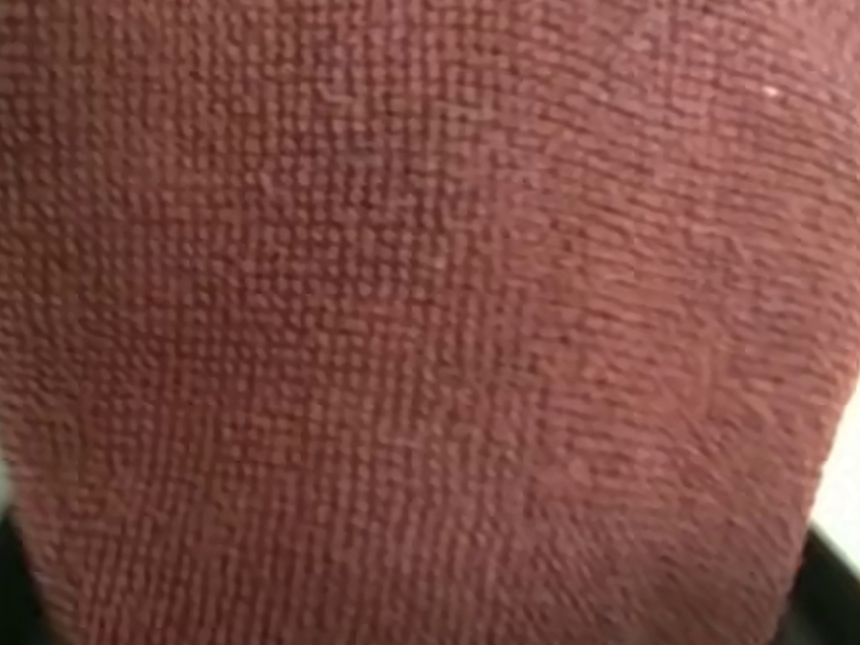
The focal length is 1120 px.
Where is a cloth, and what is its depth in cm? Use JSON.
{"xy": [440, 282], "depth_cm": 7.9}
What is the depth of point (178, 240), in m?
0.078
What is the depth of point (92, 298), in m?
0.080
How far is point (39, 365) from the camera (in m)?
0.083
